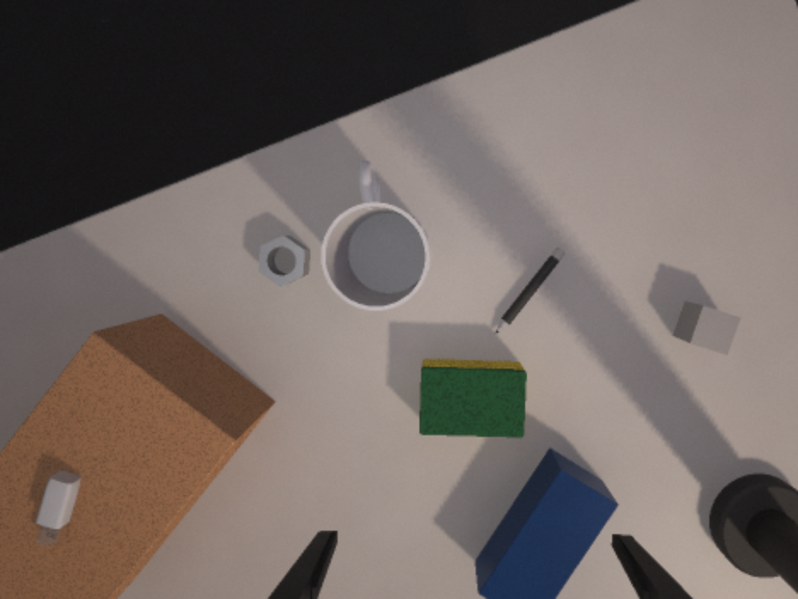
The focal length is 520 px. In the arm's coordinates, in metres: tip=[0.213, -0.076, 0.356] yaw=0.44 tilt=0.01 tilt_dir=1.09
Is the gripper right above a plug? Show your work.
Plug: pixel (57, 505)
Going straight down, the gripper lands at: (453, 342)
Gap right in the picture ≈ -0.284 m
Gap up in the picture ≈ -0.098 m
Picture right, in the arm's axes = (cos(yaw), sin(yaw)) = (cos(0.44), sin(0.44)) = (0.905, 0.426)
Picture up, in the arm's axes = (-sin(yaw), cos(yaw)) = (-0.426, 0.905)
Move = gap right * picture right + gap up * picture up = -0.284 * (0.905, 0.426) + (-0.098) * (-0.426, 0.905) = (-0.215, -0.210) m
New position = tip + move = (0.213, -0.076) + (-0.215, -0.210) = (-0.002, -0.286) m
Length of the move = sqrt((-0.215)^2 + (-0.210)^2) = 0.301 m
Lined up (within 0.02 m)? 0.301 >= 0.02, so no
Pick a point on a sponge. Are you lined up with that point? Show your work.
Sponge: pixel (473, 398)
Going straight down, the gripper lands at: (453, 342)
Gap right in the picture ≈ 0.016 m
Gap up in the picture ≈ -0.041 m
Picture right, in the arm's axes = (cos(yaw), sin(yaw)) = (cos(0.44), sin(0.44)) = (0.905, 0.426)
Picture up, in the arm's axes = (-sin(yaw), cos(yaw)) = (-0.426, 0.905)
Move = gap right * picture right + gap up * picture up = 0.016 * (0.905, 0.426) + (-0.041) * (-0.426, 0.905) = (0.032, -0.030) m
New position = tip + move = (0.213, -0.076) + (0.032, -0.030) = (0.245, -0.106) m
Length of the move = sqrt(0.032^2 + (-0.030)^2) = 0.044 m
Lined up (within 0.02 m)? 0.044 >= 0.02, so no
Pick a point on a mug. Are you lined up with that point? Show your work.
Mug: pixel (375, 250)
Going straight down, the gripper lands at: (453, 342)
Gap right in the picture ≈ -0.070 m
Gap up in the picture ≈ 0.084 m
Picture right, in the arm's axes = (cos(yaw), sin(yaw)) = (cos(0.44), sin(0.44)) = (0.905, 0.426)
Picture up, in the arm's axes = (-sin(yaw), cos(yaw)) = (-0.426, 0.905)
Move = gap right * picture right + gap up * picture up = -0.070 * (0.905, 0.426) + 0.084 * (-0.426, 0.905) = (-0.099, 0.046) m
New position = tip + move = (0.213, -0.076) + (-0.099, 0.046) = (0.114, -0.030) m
Length of the move = sqrt((-0.099)^2 + 0.046^2) = 0.109 m
Lined up (within 0.02 m)? 0.109 >= 0.02, so no
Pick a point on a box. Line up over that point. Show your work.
Box: pixel (128, 465)
Going straight down, the gripper lands at: (453, 342)
Gap right in the picture ≈ -0.241 m
Gap up in the picture ≈ -0.075 m
Picture right, in the arm's axes = (cos(yaw), sin(yaw)) = (cos(0.44), sin(0.44)) = (0.905, 0.426)
Picture up, in the arm's axes = (-sin(yaw), cos(yaw)) = (-0.426, 0.905)
Move = gap right * picture right + gap up * picture up = -0.241 * (0.905, 0.426) + (-0.075) * (-0.426, 0.905) = (-0.186, -0.171) m
New position = tip + move = (0.213, -0.076) + (-0.186, -0.171) = (0.027, -0.247) m
Length of the move = sqrt((-0.186)^2 + (-0.171)^2) = 0.253 m
Lined up before the move (within 0.02 m)? 0.253 >= 0.02, so no
